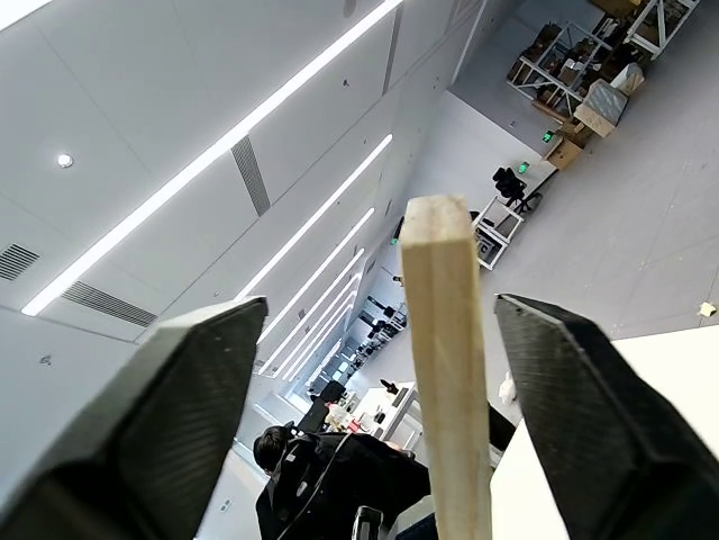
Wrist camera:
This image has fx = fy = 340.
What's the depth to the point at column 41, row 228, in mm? The point at column 41, row 228 sits about 1642 mm away.
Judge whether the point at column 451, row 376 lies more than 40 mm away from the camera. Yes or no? Yes
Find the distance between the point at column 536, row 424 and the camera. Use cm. I'd say 8.5 cm.
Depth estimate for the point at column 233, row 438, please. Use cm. I'd estimate 7.9 cm.
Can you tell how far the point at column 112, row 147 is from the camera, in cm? I'd say 171.8 cm.
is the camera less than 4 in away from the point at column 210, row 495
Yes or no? Yes
